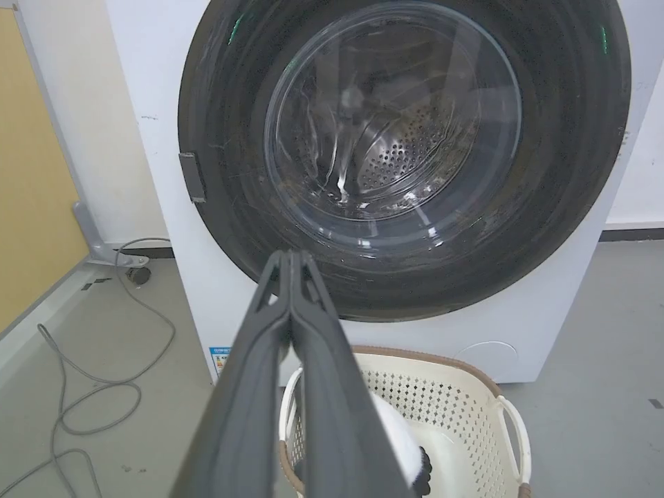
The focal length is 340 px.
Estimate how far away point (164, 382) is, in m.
0.730
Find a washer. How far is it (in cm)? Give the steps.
Location: (391, 135)
Edges: (157, 191), (615, 191)
Size in the image = 615 - 157 = 458 px
True size ~ 60.1 cm
Distance = focal length * true size / size in the image = 340 * 60.1 / 458 = 44.6 cm
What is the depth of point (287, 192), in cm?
47.6
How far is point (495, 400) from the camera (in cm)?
47.1
